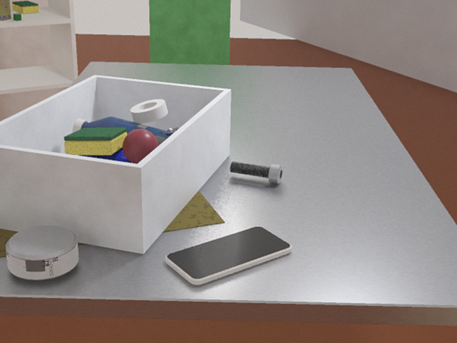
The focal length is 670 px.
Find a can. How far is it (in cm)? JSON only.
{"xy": [42, 253], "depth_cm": 79.1}
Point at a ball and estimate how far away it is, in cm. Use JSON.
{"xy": [138, 145], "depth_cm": 94.7}
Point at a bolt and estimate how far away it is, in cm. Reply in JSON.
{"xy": [258, 171], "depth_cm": 109.0}
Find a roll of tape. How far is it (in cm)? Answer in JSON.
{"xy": [148, 111], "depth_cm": 107.7}
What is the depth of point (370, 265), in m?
0.855
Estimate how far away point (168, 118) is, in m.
1.202
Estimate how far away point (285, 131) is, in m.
1.330
